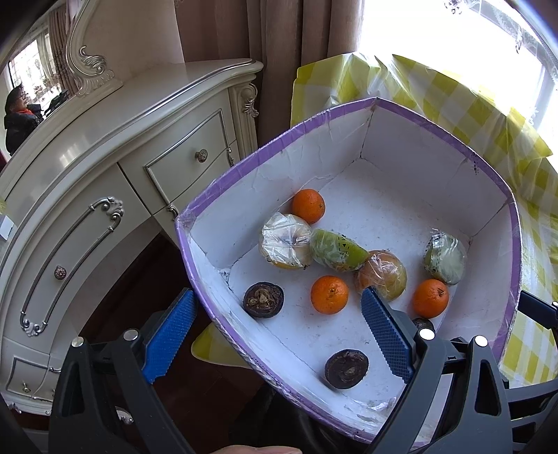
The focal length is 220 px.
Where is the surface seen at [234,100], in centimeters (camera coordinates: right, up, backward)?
(-10.6, 30.5, -42.2)

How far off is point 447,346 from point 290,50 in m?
0.537

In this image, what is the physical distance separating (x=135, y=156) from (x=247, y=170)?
251 millimetres

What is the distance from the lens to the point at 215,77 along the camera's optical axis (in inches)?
12.61

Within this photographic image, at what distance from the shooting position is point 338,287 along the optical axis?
0.193 metres

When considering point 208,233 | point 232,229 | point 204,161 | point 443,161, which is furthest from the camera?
point 204,161

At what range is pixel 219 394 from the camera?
26.26 inches

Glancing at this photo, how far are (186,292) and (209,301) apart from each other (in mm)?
15

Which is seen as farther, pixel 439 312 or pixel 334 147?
pixel 334 147

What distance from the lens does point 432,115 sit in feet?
1.194

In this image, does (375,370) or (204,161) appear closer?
(375,370)

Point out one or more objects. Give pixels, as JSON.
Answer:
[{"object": "yellow-and-white checked cloth", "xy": [452, 97]}]

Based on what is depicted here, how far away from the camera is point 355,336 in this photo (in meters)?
0.196

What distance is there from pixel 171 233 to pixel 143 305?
67.2 cm

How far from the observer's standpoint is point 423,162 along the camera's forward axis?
25.6 centimetres

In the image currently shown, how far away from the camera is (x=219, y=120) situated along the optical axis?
0.423 metres

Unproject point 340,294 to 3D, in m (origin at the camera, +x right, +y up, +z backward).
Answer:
(0.056, -0.058, -0.190)

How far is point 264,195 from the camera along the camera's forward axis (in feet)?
0.687
